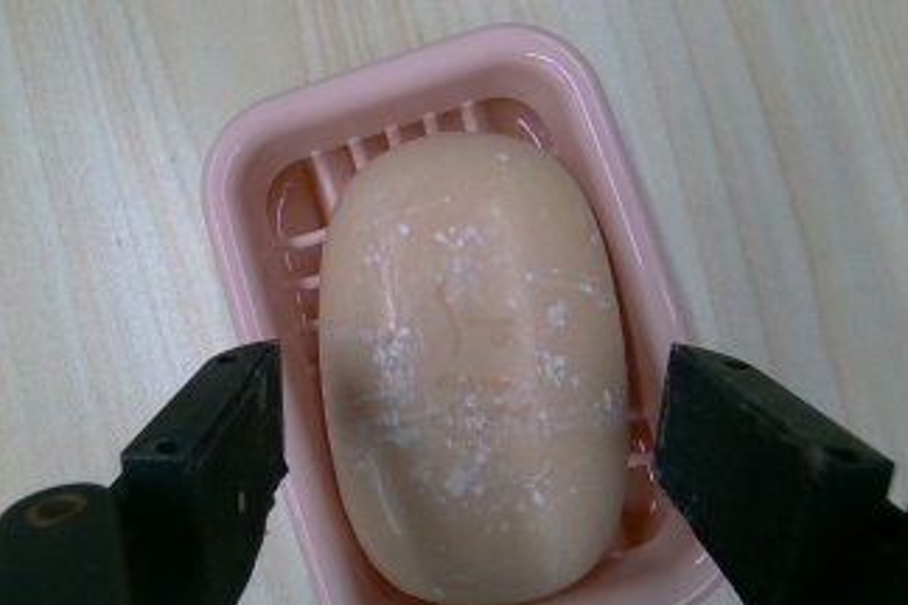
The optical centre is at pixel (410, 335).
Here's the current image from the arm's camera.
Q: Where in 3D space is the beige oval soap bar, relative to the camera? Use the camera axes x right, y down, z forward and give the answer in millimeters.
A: 11, 5, 108
